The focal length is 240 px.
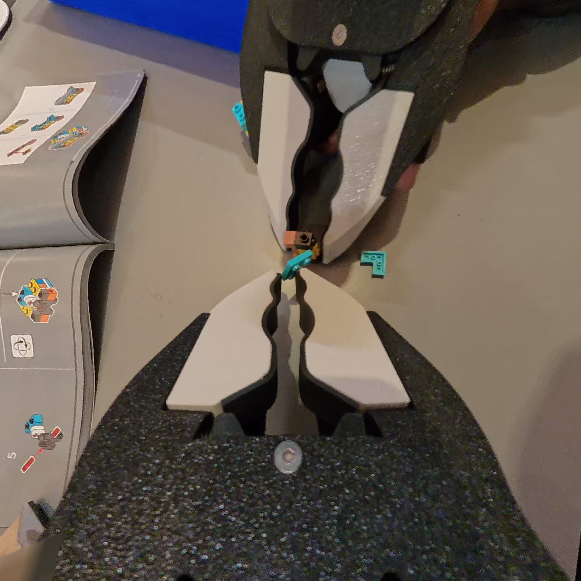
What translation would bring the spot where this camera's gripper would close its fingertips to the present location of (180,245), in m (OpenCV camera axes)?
(-0.082, -0.024, 0.039)

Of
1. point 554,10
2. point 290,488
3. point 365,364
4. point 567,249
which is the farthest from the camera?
point 554,10

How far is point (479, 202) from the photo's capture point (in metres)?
0.166

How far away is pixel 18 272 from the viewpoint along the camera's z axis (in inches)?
6.49

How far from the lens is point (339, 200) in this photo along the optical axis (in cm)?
13.0

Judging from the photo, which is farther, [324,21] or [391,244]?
[391,244]

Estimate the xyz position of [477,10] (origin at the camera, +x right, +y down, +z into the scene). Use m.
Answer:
(0.092, -0.137, 0.119)

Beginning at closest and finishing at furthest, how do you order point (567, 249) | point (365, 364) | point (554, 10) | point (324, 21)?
point (365, 364) < point (324, 21) < point (567, 249) < point (554, 10)

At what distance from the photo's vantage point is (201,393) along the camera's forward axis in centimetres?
6.6

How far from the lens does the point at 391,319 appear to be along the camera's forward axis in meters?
0.157

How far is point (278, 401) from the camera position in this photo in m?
0.154

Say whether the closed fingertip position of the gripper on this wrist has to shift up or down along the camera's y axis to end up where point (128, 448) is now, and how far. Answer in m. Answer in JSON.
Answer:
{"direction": "down", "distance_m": 0.045}

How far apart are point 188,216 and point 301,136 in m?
0.109

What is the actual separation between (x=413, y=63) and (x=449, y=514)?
13.8 cm

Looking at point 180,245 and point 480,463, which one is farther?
point 180,245

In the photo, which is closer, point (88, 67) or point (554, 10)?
point (554, 10)

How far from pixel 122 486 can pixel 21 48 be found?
41.5 cm

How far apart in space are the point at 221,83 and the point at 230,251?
0.154m

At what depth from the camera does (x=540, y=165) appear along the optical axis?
6.57 inches

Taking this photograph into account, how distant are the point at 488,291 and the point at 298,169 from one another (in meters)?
0.140

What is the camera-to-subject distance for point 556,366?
0.466 ft

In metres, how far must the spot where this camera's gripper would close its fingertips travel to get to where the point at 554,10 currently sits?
0.288

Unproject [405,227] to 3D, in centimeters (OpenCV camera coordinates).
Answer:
(8.0, -4.4, 16.8)

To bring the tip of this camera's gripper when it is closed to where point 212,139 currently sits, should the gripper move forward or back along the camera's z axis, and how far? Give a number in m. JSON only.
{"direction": "forward", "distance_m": 0.055}

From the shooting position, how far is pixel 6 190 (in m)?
0.164

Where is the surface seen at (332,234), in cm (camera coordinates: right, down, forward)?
(2.4, -3.2, 14.1)

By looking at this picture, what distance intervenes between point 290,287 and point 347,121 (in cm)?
9.8
